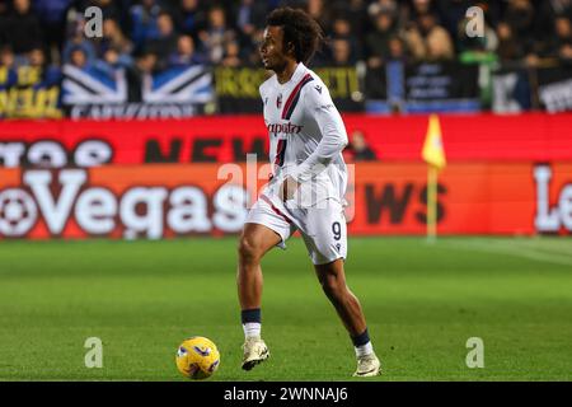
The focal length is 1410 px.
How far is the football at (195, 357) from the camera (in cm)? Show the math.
Endpoints: (175, 357), (220, 357)
Real size ≈ 30.5 cm
Size in the image = 220 − 175 = 45 px
Distance = focal length × real size / size in the image = 1410 × 30.5 / 45 = 955.7 cm
